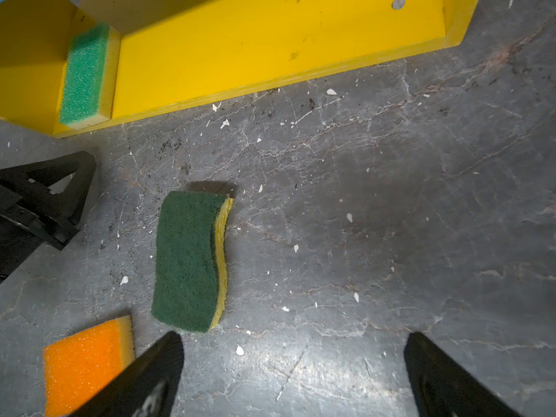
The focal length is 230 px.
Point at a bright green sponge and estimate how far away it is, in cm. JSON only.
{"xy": [88, 94], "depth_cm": 27.9}
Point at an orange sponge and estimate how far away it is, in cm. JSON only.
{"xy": [88, 358], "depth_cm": 23.8}
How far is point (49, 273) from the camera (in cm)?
31.5
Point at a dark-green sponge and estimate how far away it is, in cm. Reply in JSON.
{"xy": [189, 285], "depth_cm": 20.0}
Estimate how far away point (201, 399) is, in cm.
21.0
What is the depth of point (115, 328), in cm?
23.6
